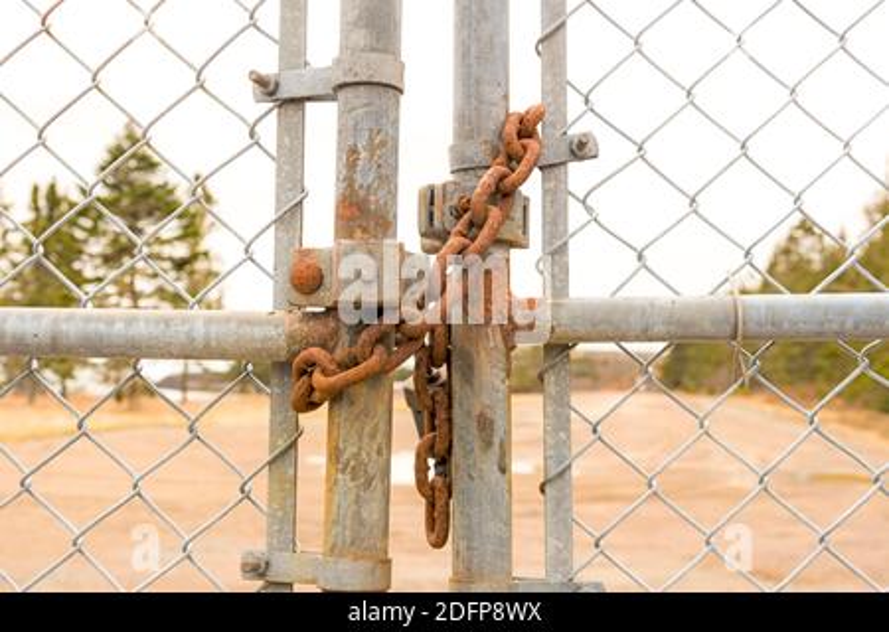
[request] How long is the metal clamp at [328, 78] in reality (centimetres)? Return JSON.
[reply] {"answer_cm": 14.3}
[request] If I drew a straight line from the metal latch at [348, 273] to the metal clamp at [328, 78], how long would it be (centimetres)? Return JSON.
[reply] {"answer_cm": 20.0}
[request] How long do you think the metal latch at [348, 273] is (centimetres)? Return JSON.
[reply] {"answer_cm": 9.7}
